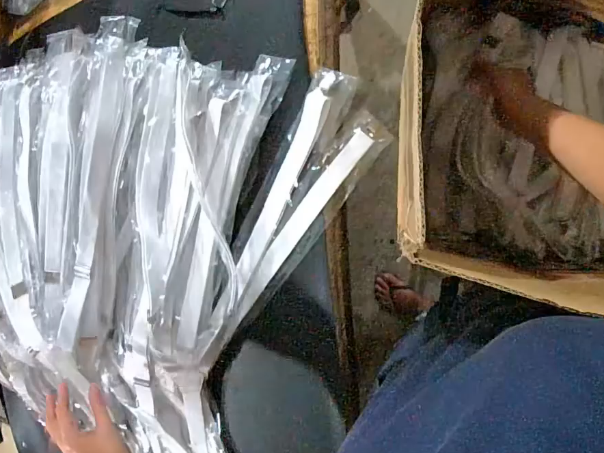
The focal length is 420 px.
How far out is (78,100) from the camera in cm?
49.7

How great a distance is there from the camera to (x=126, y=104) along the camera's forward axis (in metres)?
0.511

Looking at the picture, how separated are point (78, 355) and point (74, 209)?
7.66 inches

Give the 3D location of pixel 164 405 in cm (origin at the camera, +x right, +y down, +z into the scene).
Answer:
(-21.5, 25.7, 56.0)

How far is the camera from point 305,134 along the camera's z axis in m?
0.515

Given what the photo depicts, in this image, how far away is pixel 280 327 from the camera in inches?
21.56

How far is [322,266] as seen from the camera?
52.9 centimetres

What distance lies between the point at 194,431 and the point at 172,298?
21.1 cm

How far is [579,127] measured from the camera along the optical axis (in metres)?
0.313

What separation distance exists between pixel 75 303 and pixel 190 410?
0.726ft

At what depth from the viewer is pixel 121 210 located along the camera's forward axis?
0.534 metres

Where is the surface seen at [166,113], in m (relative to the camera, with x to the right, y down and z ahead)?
(-0.183, -0.145, 0.517)

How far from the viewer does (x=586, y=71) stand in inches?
18.84

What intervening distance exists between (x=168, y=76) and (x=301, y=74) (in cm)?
17.9

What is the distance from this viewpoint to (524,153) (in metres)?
0.536

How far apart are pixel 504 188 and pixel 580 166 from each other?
0.778 feet

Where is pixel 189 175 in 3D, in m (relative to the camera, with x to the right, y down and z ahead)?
(-0.146, -0.065, 0.523)

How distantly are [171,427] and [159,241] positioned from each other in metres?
0.283
